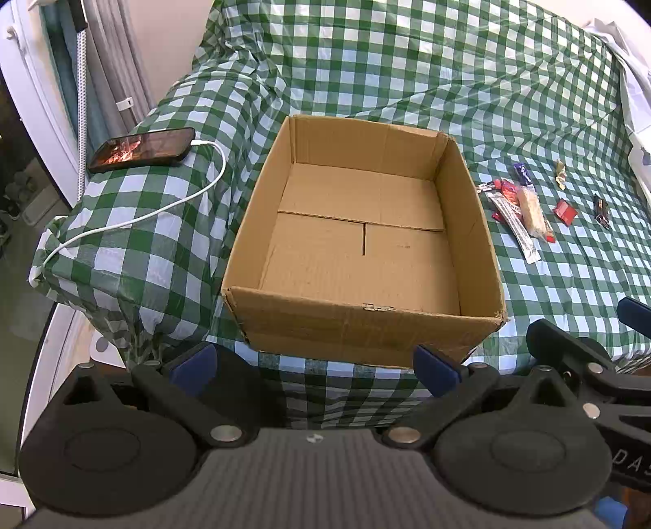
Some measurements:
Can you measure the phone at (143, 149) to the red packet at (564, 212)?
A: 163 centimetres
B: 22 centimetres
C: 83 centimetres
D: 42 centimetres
C
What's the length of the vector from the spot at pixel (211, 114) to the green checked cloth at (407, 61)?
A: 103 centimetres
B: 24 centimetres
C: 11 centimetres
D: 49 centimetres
D
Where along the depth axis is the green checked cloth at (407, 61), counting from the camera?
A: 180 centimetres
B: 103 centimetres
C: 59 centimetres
C
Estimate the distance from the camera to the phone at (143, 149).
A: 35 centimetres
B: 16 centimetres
A
